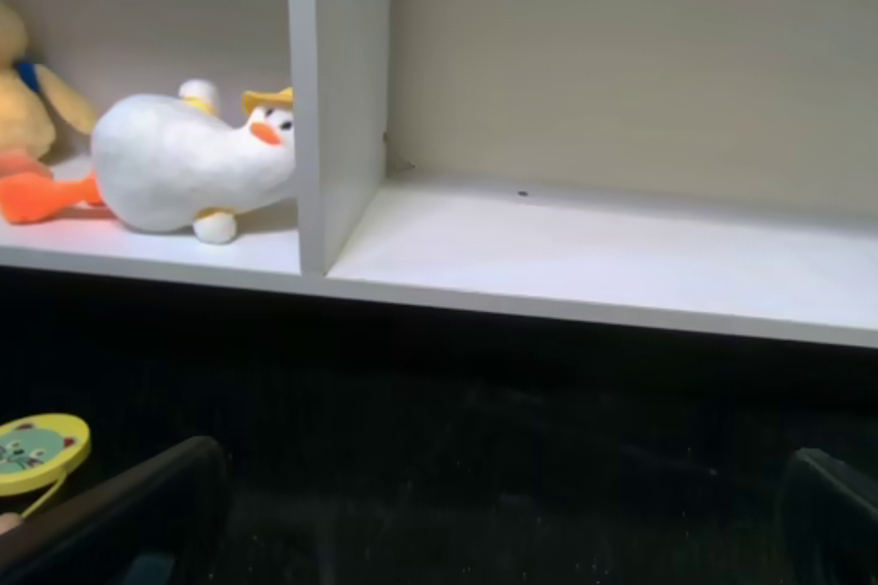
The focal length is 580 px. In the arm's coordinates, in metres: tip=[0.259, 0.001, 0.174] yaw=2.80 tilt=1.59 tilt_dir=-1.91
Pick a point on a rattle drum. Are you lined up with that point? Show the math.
Rattle drum: pixel (20, 456)
Going straight down, the gripper lands: below the picture
Error right in the picture ~ -0.221 m
Error up in the picture ~ 0.127 m
Picture right, in the arm's axes = (cos(yaw), sin(yaw)) = (cos(2.80), sin(2.80)) = (-0.942, 0.335)
Picture up, in the arm's axes = (-sin(yaw), cos(yaw)) = (-0.335, -0.942)
Move = error right * picture right + error up * picture up = -0.221 * (-0.942, 0.335) + 0.127 * (-0.335, -0.942) = (0.166, -0.194) m
Target = tip + move = (0.259, 0.001) + (0.166, -0.194) = (0.425, -0.193) m
Distance to move = sqrt(0.166**2 + (-0.194)**2) = 0.255 m
Lined up (within 0.02 m)? 0.255 >= 0.02, so no
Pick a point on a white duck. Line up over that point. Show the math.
White duck: pixel (190, 162)
Going straight down, the gripper lands: below the picture
Error right in the picture ~ -0.165 m
Error up in the picture ~ 0.215 m
Picture right, in the arm's axes = (cos(yaw), sin(yaw)) = (cos(2.80), sin(2.80)) = (-0.942, 0.335)
Picture up, in the arm's axes = (-sin(yaw), cos(yaw)) = (-0.335, -0.942)
Move = error right * picture right + error up * picture up = -0.165 * (-0.942, 0.335) + 0.215 * (-0.335, -0.942) = (0.083, -0.258) m
Target = tip + move = (0.259, 0.001) + (0.083, -0.258) = (0.342, -0.257) m
Distance to move = sqrt(0.083**2 + (-0.258)**2) = 0.271 m
Already lined up (within 0.02 m)? 0.271 >= 0.02, so no
